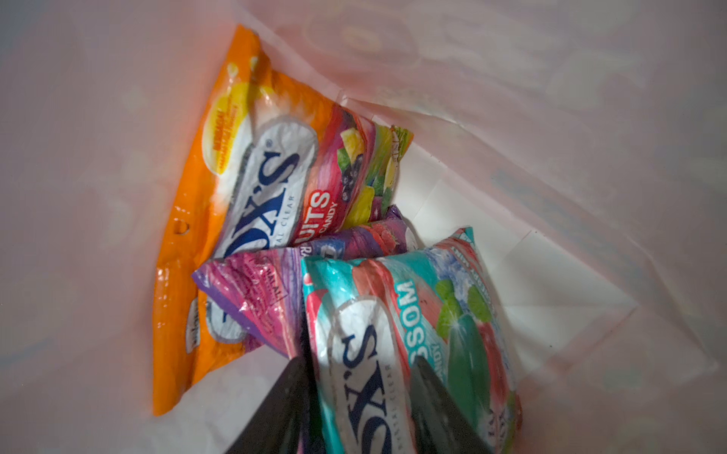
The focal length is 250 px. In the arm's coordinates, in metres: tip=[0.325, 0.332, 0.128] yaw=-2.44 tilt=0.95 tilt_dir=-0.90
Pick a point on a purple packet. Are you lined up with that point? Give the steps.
Purple packet: at (253, 282)
Where the gripper would land, going straight down: (355, 370)
Gap right in the picture ≈ -0.038 m
Gap up in the picture ≈ 0.027 m
Picture right, in the arm's axes = (cos(yaw), sin(yaw)) = (cos(-2.44), sin(-2.44)) = (-0.764, -0.645)
Picture up, in the arm's axes = (-sin(yaw), cos(yaw)) = (0.645, -0.764)
Move = gap right · picture right + gap up · picture up = -0.038 · (-0.764, -0.645) + 0.027 · (0.645, -0.764) = (0.046, 0.004) m
Goal = tip + move = (0.325, 0.332) + (0.046, 0.004) = (0.371, 0.336) m
Distance to move = √(0.046² + 0.004²) = 0.046 m
Lined up (within 0.02 m)? 0.046 ≥ 0.02, so no
